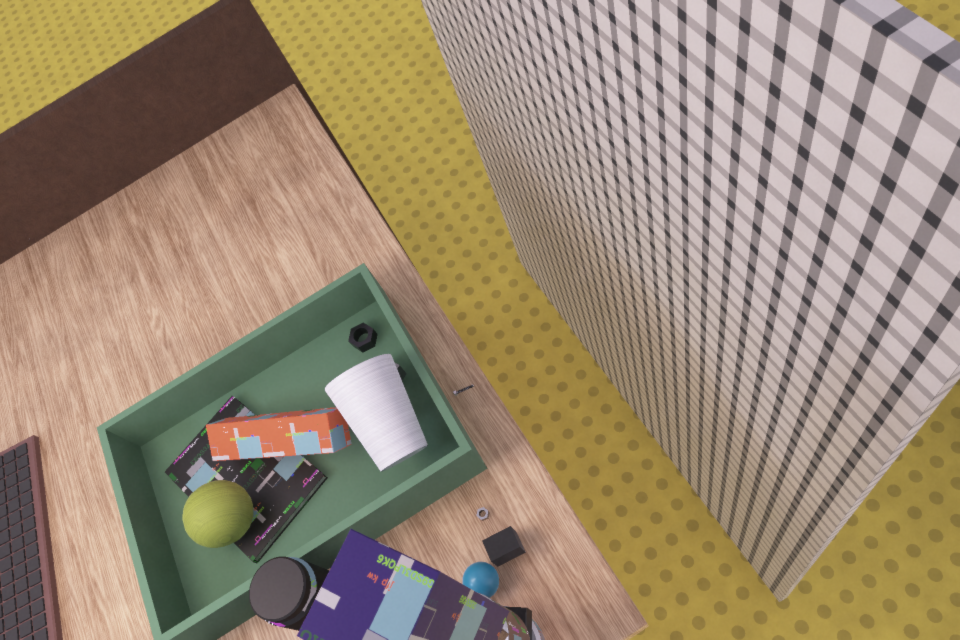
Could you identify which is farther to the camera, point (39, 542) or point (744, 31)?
point (39, 542)

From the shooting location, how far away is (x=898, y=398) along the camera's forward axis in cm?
60.6

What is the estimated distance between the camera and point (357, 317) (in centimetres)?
103.4

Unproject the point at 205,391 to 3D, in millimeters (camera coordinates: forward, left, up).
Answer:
(1004, 364, -95)

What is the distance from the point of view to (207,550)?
931 mm

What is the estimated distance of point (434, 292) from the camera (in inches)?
83.00

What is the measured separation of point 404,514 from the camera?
875mm

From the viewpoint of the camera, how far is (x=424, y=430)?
0.933 metres

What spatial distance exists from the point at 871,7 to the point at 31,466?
1105 mm

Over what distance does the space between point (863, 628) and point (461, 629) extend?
4.295 ft

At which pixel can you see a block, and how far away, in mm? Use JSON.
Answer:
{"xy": [503, 546], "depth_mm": 815}

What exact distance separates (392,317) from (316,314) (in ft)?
0.411

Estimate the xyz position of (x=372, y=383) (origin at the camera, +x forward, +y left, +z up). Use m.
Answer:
(0.837, 0.119, -0.070)

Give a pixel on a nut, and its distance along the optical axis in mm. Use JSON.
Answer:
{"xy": [367, 341], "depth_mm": 992}

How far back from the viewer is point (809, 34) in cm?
44.8

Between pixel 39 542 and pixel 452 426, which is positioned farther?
pixel 39 542

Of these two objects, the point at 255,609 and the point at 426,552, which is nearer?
the point at 255,609

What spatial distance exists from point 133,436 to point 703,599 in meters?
1.183

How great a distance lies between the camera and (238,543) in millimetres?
912
